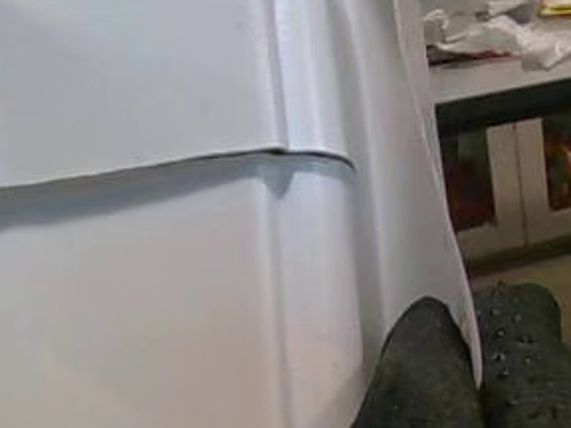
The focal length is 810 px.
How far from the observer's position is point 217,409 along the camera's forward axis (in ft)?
0.297

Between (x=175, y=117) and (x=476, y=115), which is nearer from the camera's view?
(x=175, y=117)

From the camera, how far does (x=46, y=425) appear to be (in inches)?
3.80

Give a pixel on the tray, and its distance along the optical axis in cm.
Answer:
(78, 379), 9.6 cm

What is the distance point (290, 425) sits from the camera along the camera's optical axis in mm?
88

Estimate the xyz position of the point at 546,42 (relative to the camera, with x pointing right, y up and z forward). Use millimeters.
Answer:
(213, 141, 648)

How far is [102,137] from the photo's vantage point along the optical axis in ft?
0.329

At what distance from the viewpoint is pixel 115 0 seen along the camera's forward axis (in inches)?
4.10

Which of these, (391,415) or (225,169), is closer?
(391,415)

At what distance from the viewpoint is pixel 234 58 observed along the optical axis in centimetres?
9.8

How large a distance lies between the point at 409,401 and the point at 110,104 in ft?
0.180

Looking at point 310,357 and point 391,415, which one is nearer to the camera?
point 391,415

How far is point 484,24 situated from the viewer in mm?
687

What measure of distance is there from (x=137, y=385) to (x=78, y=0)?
4.8 centimetres

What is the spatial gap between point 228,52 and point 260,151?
0.041 ft

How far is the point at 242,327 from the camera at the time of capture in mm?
92

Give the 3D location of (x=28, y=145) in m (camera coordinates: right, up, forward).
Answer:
(-0.030, 0.008, 0.103)

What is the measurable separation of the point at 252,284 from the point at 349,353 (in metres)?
0.014
